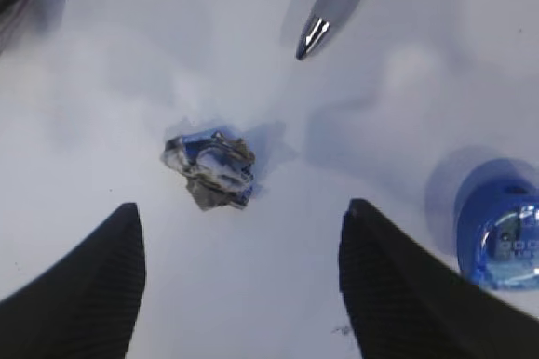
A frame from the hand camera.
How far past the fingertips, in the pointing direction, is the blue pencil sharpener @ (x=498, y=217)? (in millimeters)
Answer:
About 31 mm
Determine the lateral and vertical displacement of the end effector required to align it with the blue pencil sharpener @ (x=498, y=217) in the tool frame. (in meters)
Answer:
Right: 0.092 m / down: 0.026 m
